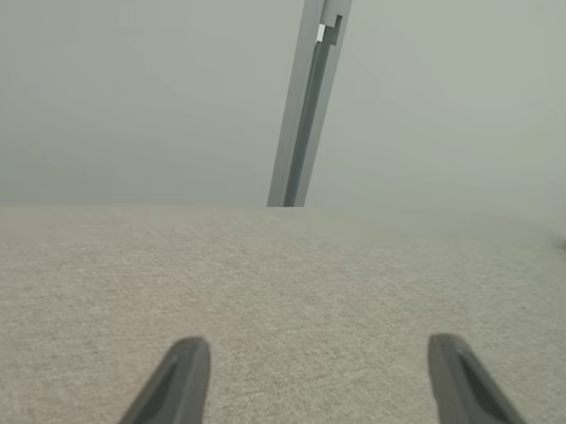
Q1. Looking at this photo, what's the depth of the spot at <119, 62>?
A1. 60.9 cm.

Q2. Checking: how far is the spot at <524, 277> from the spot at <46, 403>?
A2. 28.7 cm.

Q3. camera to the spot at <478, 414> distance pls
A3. 7.7 cm.

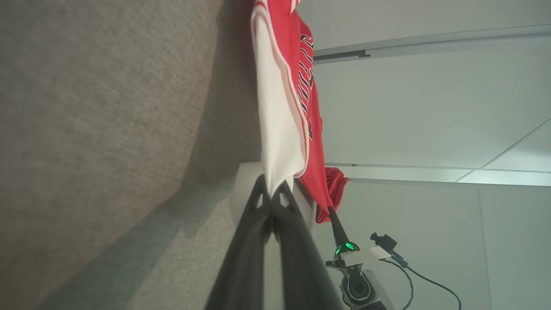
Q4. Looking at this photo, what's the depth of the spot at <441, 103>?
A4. 81.7 cm.

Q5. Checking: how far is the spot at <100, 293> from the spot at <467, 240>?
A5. 161.2 cm.

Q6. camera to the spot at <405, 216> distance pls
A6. 126.2 cm.

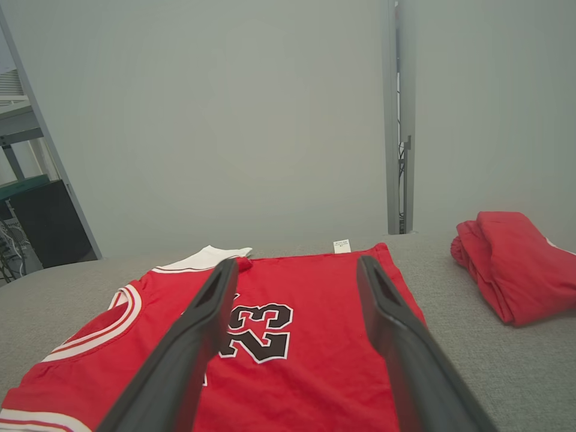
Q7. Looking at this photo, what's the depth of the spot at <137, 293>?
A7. 41.4 cm.

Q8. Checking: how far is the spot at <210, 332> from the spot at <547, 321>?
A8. 34.1 cm.

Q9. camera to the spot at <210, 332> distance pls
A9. 7.8 cm.

